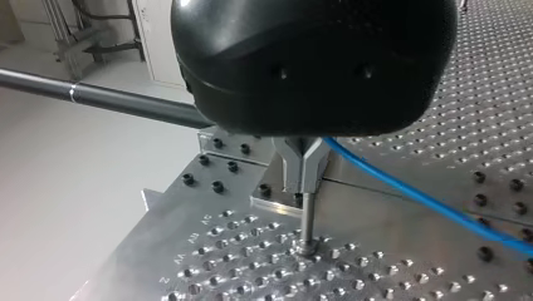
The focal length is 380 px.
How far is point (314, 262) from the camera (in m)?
0.273
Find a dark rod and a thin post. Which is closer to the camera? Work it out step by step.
Dark rod: pixel (94, 94), depth ≈ 53.1 cm
Thin post: pixel (308, 222), depth ≈ 26.3 cm
Compare the depths: 26.3 < 53.1
Closer to the camera: thin post
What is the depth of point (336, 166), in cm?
35.9
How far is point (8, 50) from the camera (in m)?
2.309
